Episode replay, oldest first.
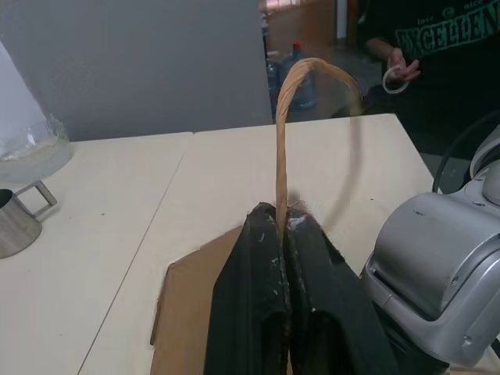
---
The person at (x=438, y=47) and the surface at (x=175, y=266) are 0.979 meters apart.
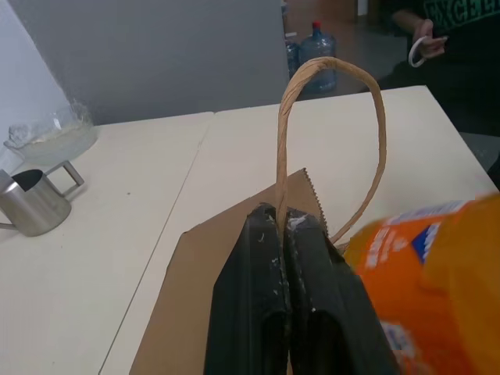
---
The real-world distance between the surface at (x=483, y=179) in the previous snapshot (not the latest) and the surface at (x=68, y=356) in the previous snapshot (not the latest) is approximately 0.377 meters.
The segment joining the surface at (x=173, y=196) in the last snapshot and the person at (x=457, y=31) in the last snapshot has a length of 0.955 meters.
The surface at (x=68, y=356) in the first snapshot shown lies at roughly 0.300 meters from the camera.
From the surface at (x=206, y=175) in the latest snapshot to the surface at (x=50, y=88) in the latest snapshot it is 0.555 meters.
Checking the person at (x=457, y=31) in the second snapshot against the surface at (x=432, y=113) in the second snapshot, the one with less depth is the surface at (x=432, y=113) in the second snapshot.
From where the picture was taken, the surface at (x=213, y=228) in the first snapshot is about 0.403 meters away.
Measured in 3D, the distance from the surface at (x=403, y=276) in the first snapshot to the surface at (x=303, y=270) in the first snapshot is 0.112 meters.
